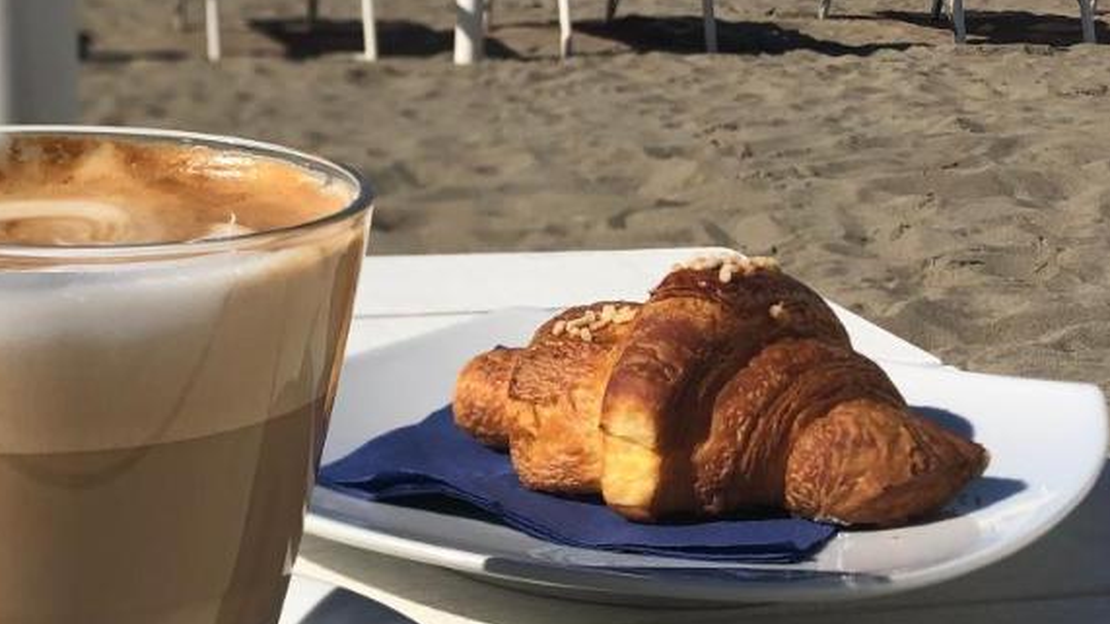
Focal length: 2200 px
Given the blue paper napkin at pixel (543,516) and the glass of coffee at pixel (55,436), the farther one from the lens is the blue paper napkin.
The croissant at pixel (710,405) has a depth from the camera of 0.45 m.
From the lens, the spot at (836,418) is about 0.45 m away.
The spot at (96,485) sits 0.31 m from the camera.
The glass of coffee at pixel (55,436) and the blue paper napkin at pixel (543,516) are 0.16 m apart.
